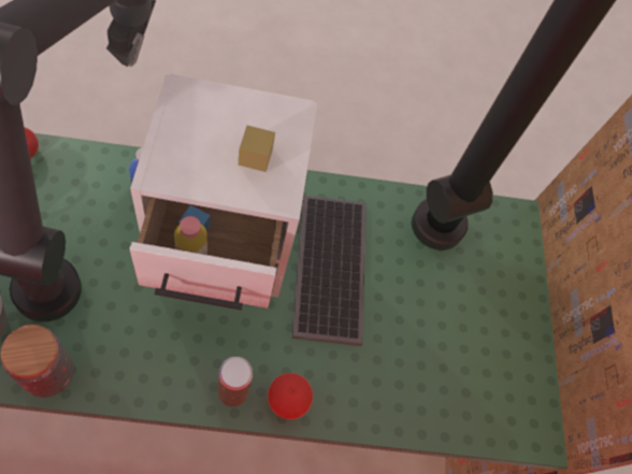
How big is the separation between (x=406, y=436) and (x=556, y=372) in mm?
322

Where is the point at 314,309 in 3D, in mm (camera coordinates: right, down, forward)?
(-3, 134, 1178)

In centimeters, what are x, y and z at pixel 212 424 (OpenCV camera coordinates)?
(-17.7, 31.9, 107.5)

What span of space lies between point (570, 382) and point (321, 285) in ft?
1.57

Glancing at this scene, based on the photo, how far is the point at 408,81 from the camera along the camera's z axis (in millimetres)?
2334

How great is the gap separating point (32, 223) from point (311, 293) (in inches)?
20.10

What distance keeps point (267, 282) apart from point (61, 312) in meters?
0.42

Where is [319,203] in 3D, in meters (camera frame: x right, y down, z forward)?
(0.007, -0.067, 1.281)

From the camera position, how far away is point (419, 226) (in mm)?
1273

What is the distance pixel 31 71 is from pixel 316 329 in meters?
0.65

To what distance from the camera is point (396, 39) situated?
95.20 inches

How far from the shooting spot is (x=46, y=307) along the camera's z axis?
1.08 m

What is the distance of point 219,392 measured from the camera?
105.3cm

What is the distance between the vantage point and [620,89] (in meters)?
2.47

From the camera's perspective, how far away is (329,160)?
2125mm

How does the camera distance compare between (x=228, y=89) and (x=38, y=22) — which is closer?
(x=38, y=22)

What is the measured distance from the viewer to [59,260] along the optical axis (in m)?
1.01

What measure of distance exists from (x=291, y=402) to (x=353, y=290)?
0.26m

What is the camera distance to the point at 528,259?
1.32 m
